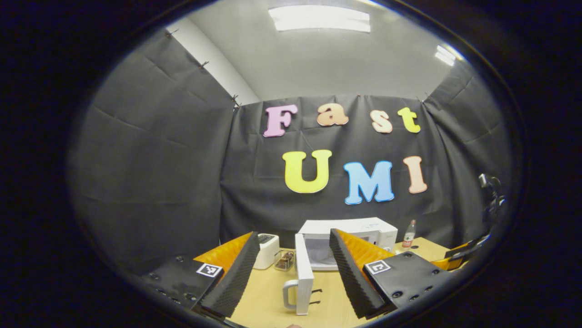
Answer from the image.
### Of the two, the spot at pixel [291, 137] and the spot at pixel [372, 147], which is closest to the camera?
spot at pixel [372, 147]

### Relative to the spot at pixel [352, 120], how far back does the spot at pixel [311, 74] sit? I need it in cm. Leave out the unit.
101.2

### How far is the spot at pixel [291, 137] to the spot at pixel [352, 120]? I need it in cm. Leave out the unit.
53.0

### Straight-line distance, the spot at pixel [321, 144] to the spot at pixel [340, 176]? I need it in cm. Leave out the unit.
30.8

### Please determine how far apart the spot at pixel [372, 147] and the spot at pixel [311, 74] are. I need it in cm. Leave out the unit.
202.8

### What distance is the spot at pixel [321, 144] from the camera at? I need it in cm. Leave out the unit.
104.3

